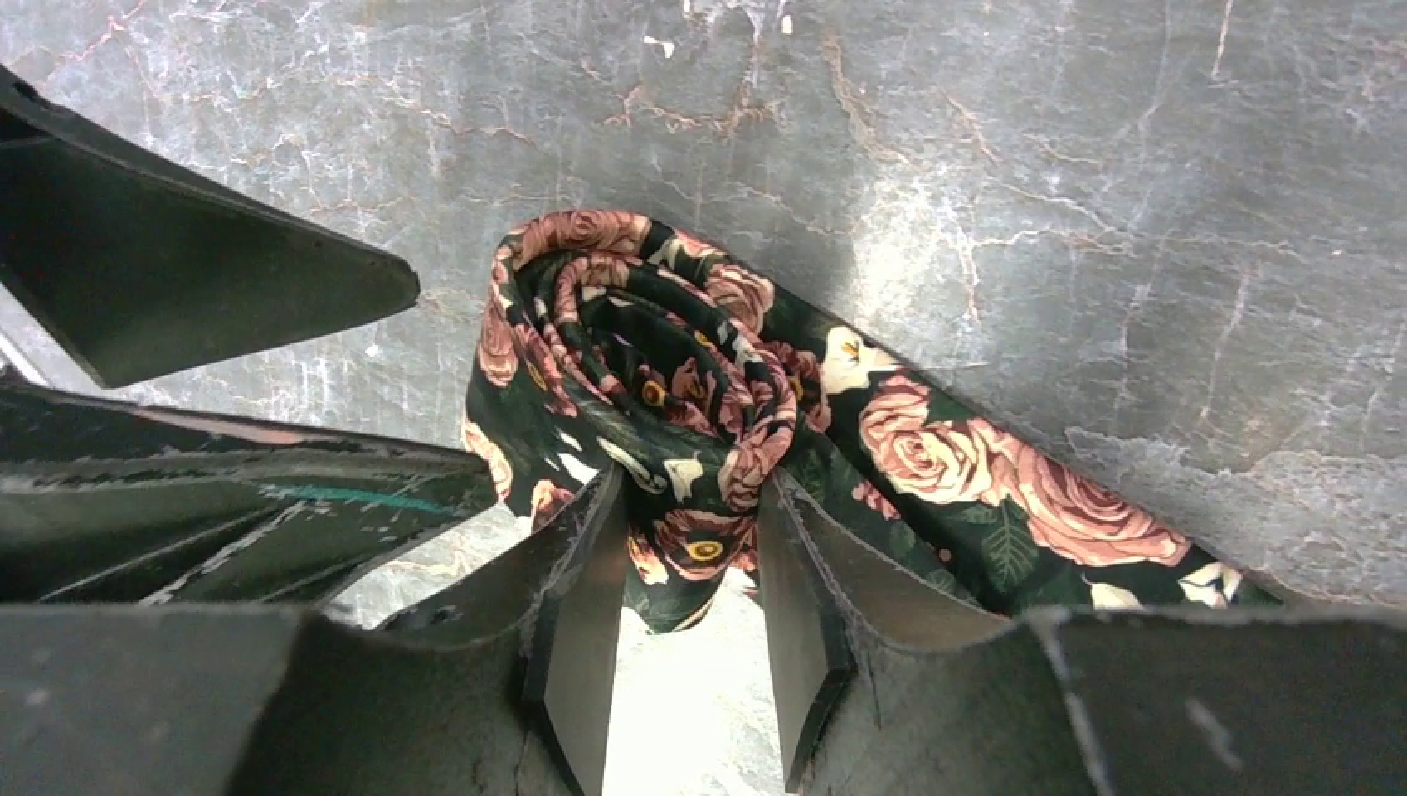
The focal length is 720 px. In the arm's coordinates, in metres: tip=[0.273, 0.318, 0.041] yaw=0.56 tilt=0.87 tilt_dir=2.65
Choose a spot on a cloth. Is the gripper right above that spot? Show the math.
Cloth: at (661, 365)
Going straight down, the gripper lands at: (692, 480)
Offset right in the picture ≈ -0.014 m
Offset up in the picture ≈ 0.023 m
Picture right, in the arm's axes = (cos(yaw), sin(yaw)) = (cos(0.56), sin(0.56)) = (0.847, 0.531)
Picture up, in the arm's axes = (-sin(yaw), cos(yaw)) = (-0.531, 0.847)
Move = offset right · picture right + offset up · picture up = -0.014 · (0.847, 0.531) + 0.023 · (-0.531, 0.847) = (-0.024, 0.012) m
Goal = tip + move = (0.273, 0.318) + (-0.024, 0.012) = (0.249, 0.330) m
Length of the move = √((-0.024)² + 0.012²) = 0.027 m
Lined up (within 0.02 m)? 0.027 ≥ 0.02, so no
